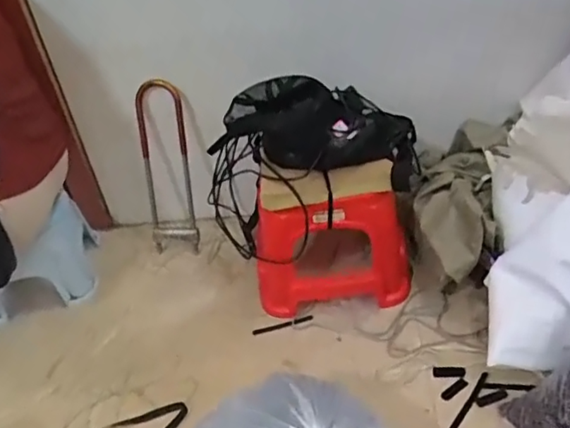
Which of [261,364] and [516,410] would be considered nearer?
[516,410]

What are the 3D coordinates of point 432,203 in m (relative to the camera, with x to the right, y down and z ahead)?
(0.302, -0.021, 1.143)

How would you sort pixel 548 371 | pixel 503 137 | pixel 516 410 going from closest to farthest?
pixel 516 410 → pixel 548 371 → pixel 503 137

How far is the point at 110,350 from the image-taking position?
3.612 ft

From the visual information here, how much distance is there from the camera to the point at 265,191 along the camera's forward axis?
1002mm

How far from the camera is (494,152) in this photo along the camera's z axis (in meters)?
1.202

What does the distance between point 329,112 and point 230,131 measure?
0.702 feet

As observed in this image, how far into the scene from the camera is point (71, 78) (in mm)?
1287

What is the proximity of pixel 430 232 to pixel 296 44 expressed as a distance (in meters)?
0.464

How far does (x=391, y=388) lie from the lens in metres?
1.000

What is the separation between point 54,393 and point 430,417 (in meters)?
0.690

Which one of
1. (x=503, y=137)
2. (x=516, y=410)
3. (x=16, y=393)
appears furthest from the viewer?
(x=503, y=137)

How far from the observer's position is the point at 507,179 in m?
1.165

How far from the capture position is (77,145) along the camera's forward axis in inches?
51.62

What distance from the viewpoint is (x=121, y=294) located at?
46.43 inches

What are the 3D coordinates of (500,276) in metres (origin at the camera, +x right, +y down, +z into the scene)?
(0.384, 0.111, 0.993)

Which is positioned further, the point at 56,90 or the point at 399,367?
the point at 56,90

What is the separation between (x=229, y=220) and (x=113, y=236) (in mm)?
348

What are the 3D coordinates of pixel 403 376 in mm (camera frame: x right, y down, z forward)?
(214, 294, 1015)

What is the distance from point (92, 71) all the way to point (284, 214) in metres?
0.602

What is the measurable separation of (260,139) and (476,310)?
56.7cm

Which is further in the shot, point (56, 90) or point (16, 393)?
point (56, 90)

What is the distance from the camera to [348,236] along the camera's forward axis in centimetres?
106.9
